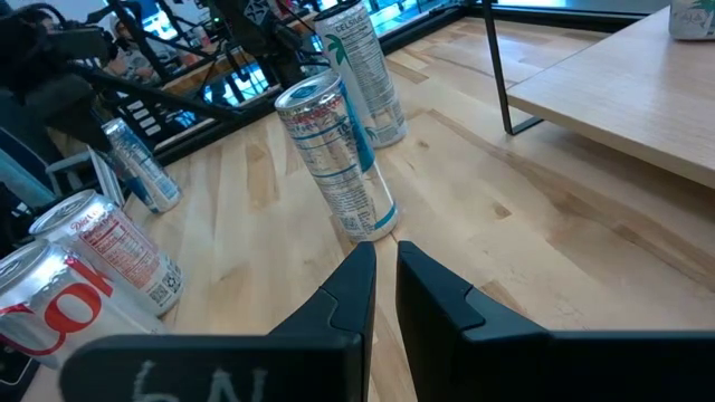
the spot at (20, 342) camera distance ... 210 millimeters.
sensor-to-spot at (301, 262) distance ... 307 millimeters.
closer to camera (the spot at (692, 313) vs the spot at (486, 202)) ... The spot at (692, 313).
shallower of the spot at (537, 82) and the spot at (552, 326) ... The spot at (552, 326).
the spot at (135, 296) z-depth ... 292 millimeters.
estimated 3D distance, the spot at (135, 296) to the spot at (537, 82) ... 386 millimeters.
